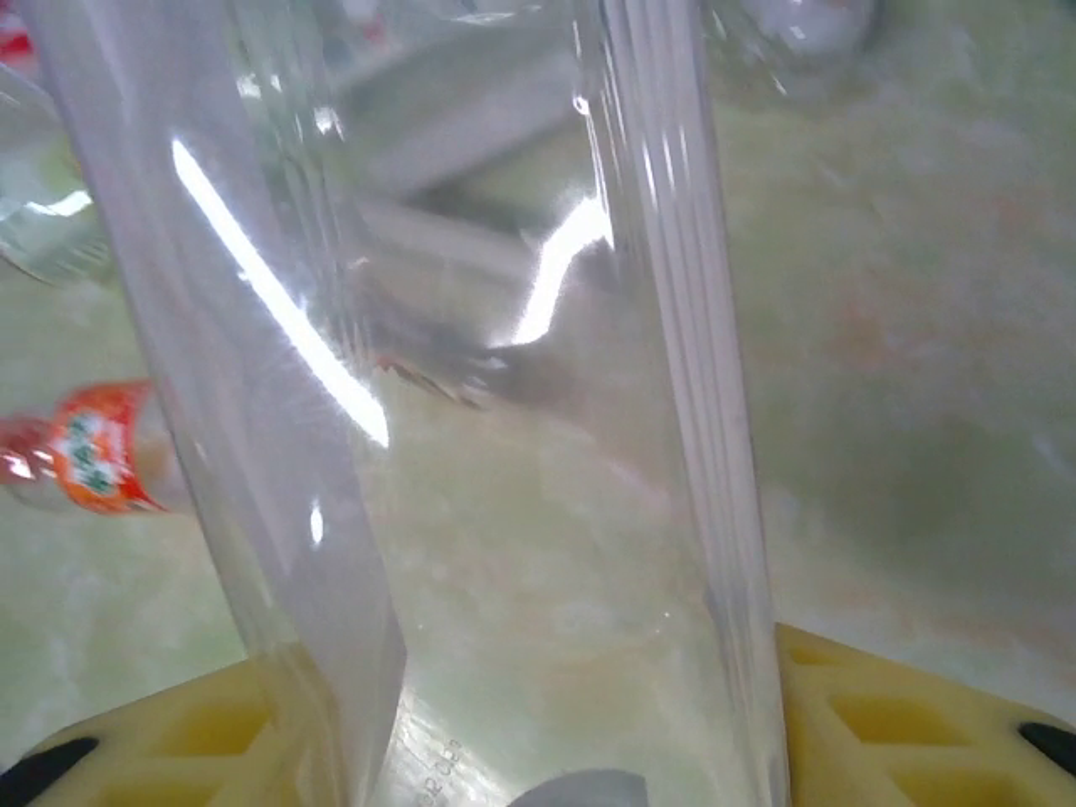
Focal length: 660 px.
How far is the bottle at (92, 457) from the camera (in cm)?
26.7
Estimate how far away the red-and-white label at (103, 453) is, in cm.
26.4
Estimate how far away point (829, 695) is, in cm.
6.9
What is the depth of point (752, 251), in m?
0.264
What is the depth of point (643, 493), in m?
0.246
